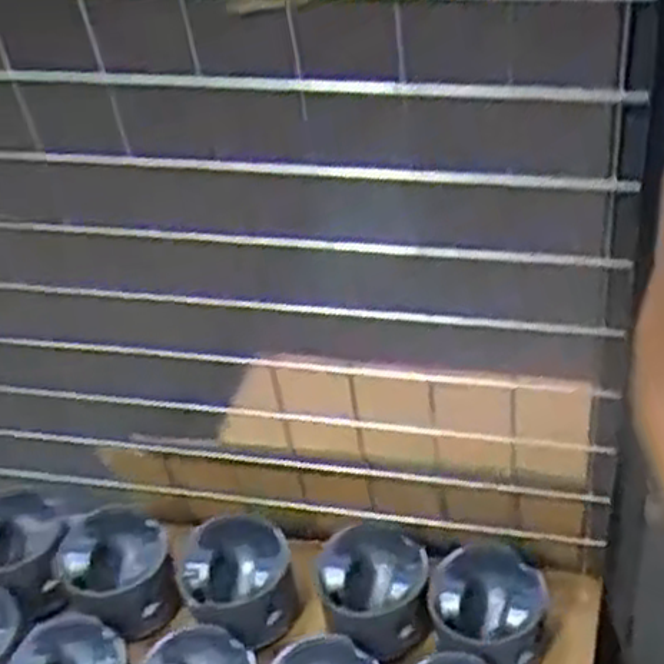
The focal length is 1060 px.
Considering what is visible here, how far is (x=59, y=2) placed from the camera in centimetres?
61.7

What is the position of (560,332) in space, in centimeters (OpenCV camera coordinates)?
(15.6, 0.0, 71.3)

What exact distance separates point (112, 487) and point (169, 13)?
455 mm

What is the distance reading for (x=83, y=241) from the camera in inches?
29.83

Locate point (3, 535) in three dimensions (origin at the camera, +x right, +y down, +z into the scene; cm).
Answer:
(-28.6, 17.9, 93.9)

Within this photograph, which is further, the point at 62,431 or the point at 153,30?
the point at 62,431

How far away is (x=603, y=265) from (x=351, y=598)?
1.187 feet

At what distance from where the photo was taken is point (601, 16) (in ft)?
1.798

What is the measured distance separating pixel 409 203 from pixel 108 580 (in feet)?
1.459

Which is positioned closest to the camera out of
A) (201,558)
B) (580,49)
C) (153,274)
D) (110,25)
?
(580,49)

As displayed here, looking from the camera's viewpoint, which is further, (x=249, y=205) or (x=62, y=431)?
(x=62, y=431)

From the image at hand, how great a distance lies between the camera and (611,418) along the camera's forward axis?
74.6cm

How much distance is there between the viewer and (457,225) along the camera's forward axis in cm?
67.0

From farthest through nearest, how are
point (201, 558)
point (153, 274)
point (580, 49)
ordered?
1. point (201, 558)
2. point (153, 274)
3. point (580, 49)

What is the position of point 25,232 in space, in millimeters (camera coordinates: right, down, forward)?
(-213, -68, 763)

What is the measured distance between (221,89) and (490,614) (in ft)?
1.490

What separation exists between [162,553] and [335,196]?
14.60 inches

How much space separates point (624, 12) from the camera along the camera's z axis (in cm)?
54.3

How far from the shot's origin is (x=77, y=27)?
66.0 cm

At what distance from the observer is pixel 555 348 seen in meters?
0.720

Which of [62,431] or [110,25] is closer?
[110,25]

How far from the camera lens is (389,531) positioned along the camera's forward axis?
886 mm

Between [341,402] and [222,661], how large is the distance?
0.223 m
